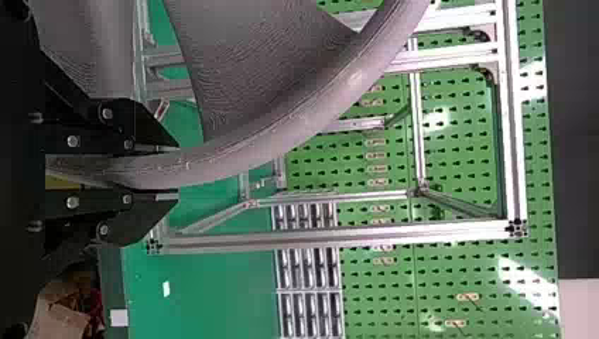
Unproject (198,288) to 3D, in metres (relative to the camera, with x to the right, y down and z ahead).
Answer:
(-0.169, 0.192, 0.501)

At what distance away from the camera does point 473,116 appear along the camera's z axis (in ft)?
3.625

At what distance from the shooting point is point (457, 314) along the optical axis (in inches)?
44.63

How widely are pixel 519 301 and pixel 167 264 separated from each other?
49.18 inches

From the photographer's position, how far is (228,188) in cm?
68.2

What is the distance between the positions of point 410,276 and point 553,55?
0.969m

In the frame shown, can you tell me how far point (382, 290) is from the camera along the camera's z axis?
1.165 m

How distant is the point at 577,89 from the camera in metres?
1.108

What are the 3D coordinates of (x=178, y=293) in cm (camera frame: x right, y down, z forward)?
(-17.8, 17.6, 44.2)

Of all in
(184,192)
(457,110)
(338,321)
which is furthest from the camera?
(457,110)

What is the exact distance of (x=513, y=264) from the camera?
1.105m

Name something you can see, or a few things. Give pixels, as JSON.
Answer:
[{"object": "wheel", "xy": [283, 134]}]

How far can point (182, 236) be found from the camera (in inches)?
14.95

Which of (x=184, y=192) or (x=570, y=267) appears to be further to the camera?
(x=570, y=267)

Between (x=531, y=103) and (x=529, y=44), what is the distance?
21.1 centimetres

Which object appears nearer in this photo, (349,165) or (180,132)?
(180,132)

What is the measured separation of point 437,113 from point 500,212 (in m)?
0.877

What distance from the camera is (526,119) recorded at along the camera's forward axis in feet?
3.555
